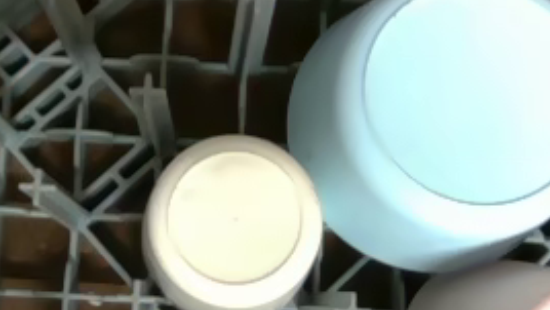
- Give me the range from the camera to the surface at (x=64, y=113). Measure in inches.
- 12.5 in
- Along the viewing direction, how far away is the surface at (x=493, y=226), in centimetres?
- 24.3 cm
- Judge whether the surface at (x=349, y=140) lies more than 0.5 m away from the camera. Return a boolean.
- false
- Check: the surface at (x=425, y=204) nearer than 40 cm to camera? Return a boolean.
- true
